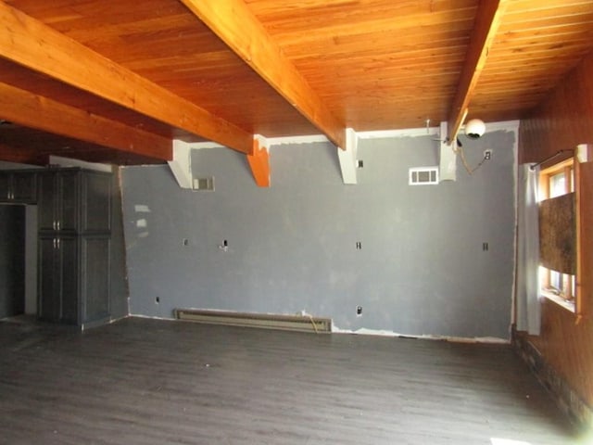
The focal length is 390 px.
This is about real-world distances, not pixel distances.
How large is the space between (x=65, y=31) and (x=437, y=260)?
3.88 metres

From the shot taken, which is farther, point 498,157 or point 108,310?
point 108,310

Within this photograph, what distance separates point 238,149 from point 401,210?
1952 mm

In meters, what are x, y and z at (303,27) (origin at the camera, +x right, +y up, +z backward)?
(0.04, 0.98, -1.97)

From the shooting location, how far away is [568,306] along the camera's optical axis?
278 centimetres

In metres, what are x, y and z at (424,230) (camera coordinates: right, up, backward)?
(1.44, -0.09, -4.37)

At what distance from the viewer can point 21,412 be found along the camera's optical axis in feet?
9.27

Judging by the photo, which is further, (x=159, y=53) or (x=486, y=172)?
(x=486, y=172)

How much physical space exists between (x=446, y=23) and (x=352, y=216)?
2.84 meters

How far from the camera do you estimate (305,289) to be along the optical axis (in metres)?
4.83

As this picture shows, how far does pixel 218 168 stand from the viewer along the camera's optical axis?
5.11 metres

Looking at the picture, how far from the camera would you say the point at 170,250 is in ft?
17.8

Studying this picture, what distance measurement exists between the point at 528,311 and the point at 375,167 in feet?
6.95

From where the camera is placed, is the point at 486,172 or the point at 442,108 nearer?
the point at 442,108

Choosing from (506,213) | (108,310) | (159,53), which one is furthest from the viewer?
(108,310)

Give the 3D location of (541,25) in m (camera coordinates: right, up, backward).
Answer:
(1.27, 1.02, -2.02)

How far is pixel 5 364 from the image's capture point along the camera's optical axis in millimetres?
3713

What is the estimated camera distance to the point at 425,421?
8.68ft

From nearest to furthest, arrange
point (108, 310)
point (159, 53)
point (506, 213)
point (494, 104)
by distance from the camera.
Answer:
point (159, 53) → point (494, 104) → point (506, 213) → point (108, 310)

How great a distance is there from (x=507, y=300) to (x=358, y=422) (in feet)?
7.91

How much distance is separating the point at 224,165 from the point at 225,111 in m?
1.60

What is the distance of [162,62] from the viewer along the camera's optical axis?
239 cm

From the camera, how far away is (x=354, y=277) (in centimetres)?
464
